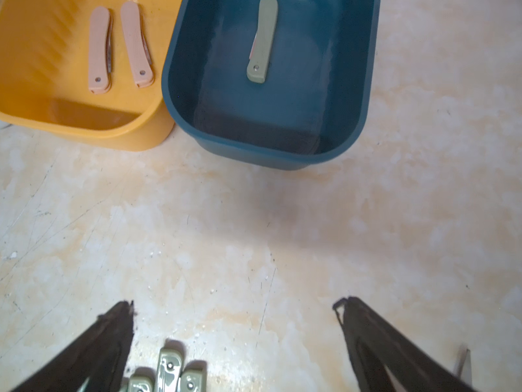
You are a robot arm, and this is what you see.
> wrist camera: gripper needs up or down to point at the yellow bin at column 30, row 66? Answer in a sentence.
To point right at the yellow bin at column 30, row 66, the image-frame shift for the gripper is up.
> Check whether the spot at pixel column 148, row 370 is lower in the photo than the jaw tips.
Yes.
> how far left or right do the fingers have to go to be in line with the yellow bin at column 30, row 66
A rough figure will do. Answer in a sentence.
I need to move sideways to line up with the yellow bin at column 30, row 66, and the move is 21 centimeters to the left.
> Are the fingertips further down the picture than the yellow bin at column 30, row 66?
Yes.
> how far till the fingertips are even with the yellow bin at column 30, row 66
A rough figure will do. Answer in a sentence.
The yellow bin at column 30, row 66 lies ahead of the gripper tips, along the gripper axis, by 20 centimeters.
